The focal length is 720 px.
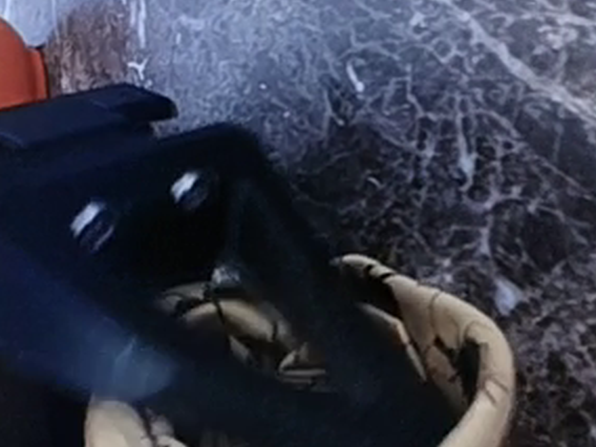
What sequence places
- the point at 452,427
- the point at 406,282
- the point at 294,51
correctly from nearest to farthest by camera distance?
the point at 452,427 → the point at 406,282 → the point at 294,51

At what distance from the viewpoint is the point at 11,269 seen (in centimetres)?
9.4

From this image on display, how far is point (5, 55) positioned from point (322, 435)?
0.311 meters

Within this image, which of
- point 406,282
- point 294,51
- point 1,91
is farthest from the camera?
point 1,91

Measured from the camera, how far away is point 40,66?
35.8cm

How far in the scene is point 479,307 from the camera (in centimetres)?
10.9

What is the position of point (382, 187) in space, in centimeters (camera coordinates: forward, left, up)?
(12.7, -1.5, 0.6)

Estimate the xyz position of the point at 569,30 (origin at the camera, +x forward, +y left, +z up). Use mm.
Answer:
(87, -35, 25)

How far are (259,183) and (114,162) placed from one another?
2.7cm

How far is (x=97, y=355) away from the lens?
94mm

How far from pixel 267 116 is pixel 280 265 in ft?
0.168

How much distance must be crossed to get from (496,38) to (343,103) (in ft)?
0.134

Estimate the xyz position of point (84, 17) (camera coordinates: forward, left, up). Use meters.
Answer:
(0.280, 0.087, 0.086)

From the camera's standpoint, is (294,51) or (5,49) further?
(5,49)

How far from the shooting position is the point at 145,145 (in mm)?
117

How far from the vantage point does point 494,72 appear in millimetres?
100

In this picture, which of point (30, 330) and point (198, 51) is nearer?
point (30, 330)

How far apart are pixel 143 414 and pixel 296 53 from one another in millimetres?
82

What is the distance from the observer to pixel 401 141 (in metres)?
0.121

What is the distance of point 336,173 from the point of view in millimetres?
139

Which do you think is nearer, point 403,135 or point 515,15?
point 515,15

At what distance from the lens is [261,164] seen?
0.126 m
